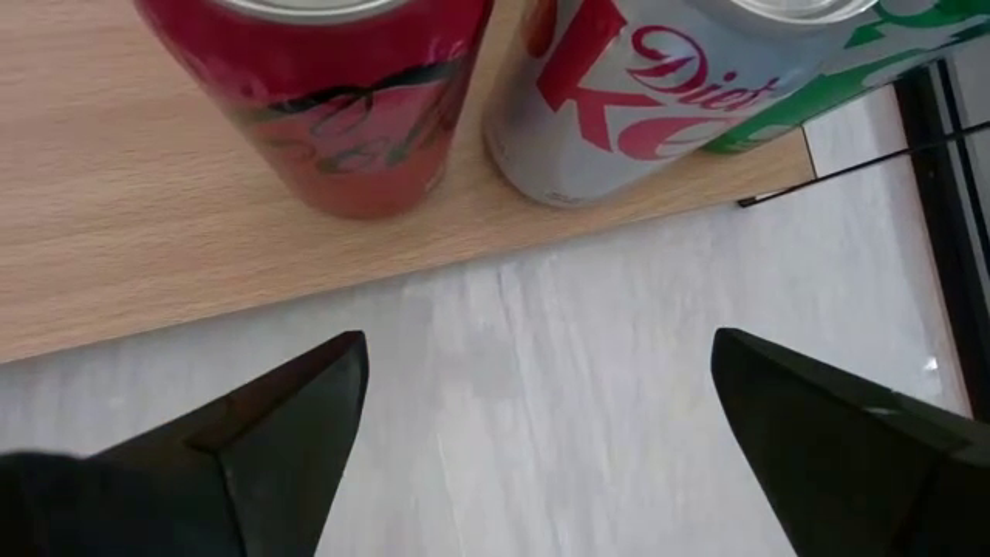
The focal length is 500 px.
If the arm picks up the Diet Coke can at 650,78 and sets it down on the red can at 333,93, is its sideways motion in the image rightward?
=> No.
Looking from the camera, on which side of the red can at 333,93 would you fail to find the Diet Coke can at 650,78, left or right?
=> Left.
